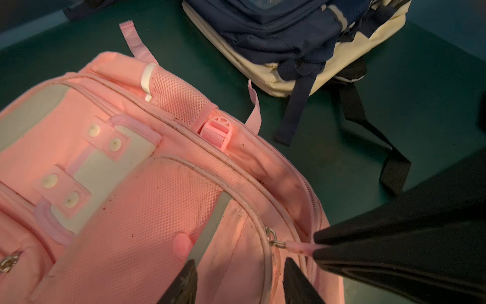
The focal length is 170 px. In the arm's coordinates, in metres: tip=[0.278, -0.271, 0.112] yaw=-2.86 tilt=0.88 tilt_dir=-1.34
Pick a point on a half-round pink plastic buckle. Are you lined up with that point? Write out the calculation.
Half-round pink plastic buckle: at (216, 131)
Spot straight below the gripper: (239, 249)
Gap right in the image ≈ -0.022 m
Gap up in the image ≈ 0.102 m
Image right, in the arm's axes = (cos(yaw), sin(yaw)) = (cos(-2.86), sin(-2.86)) = (-0.961, -0.278)
Image up, in the arm's axes = (-sin(yaw), cos(yaw)) = (0.278, -0.961)
Move = gap right × image right + gap up × image up = -0.022 × (-0.961, -0.278) + 0.102 × (0.278, -0.961) = (0.049, -0.092) m
New position = tip + move = (0.278, -0.271) + (0.049, -0.092) = (0.327, -0.363) m
Distance to move = √(0.049² + (-0.092)²) = 0.104 m
Lined up (within 0.02 m)? 0.104 ≥ 0.02, so no
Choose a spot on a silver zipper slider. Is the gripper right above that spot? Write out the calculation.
Silver zipper slider: at (276, 243)
Spot straight below the gripper: (239, 249)
Gap right in the image ≈ 0.027 m
Gap up in the image ≈ 0.004 m
Image right, in the arm's axes = (cos(yaw), sin(yaw)) = (cos(-2.86), sin(-2.86)) = (-0.961, -0.278)
Image up, in the arm's axes = (-sin(yaw), cos(yaw)) = (0.278, -0.961)
Move = gap right × image right + gap up × image up = 0.027 × (-0.961, -0.278) + 0.004 × (0.278, -0.961) = (-0.025, -0.011) m
New position = tip + move = (0.278, -0.271) + (-0.025, -0.011) = (0.253, -0.282) m
Distance to move = √((-0.025)² + (-0.011)²) = 0.027 m
Lined up (within 0.02 m)? 0.027 ≥ 0.02, so no
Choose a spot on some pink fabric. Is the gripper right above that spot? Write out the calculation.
Pink fabric: at (140, 52)
Spot straight below the gripper: (239, 249)
Gap right in the image ≈ -0.156 m
Gap up in the image ≈ 0.266 m
Image right, in the arm's axes = (cos(yaw), sin(yaw)) = (cos(-2.86), sin(-2.86)) = (-0.961, -0.278)
Image up, in the arm's axes = (-sin(yaw), cos(yaw)) = (0.278, -0.961)
Move = gap right × image right + gap up × image up = -0.156 × (-0.961, -0.278) + 0.266 × (0.278, -0.961) = (0.224, -0.212) m
New position = tip + move = (0.278, -0.271) + (0.224, -0.212) = (0.502, -0.483) m
Distance to move = √(0.224² + (-0.212)²) = 0.308 m
Lined up (within 0.02 m)? 0.308 ≥ 0.02, so no
